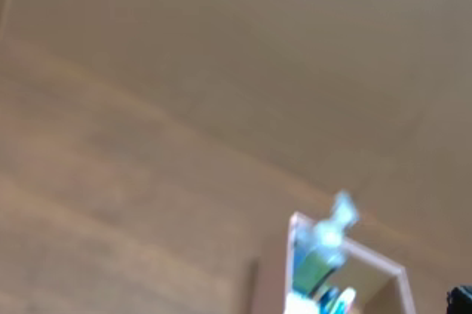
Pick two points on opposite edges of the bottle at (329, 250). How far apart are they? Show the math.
True size ≈ 6.5 cm
Edge pixels: (308, 229), (342, 263)
Apparent size = sqrt((342 - 308)^2 + (263 - 229)^2) = 48 px
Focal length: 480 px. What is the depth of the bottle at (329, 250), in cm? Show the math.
Depth = focal length * true size / apparent size = 480 * 6.5 / 48 = 65.0 cm
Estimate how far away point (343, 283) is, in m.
0.738
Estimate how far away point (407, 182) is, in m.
0.996
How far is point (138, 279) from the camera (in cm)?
61.0
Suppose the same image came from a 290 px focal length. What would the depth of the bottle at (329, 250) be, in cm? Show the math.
Depth = focal length * true size / apparent size = 290 * 6.5 / 48 = 39.3 cm
